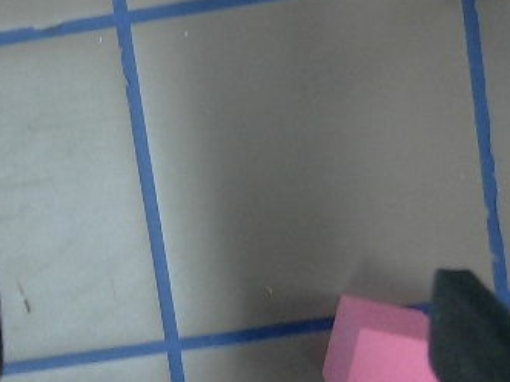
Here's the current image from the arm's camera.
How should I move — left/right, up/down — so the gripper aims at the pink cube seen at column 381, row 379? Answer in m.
Right 0.122 m, down 0.190 m.
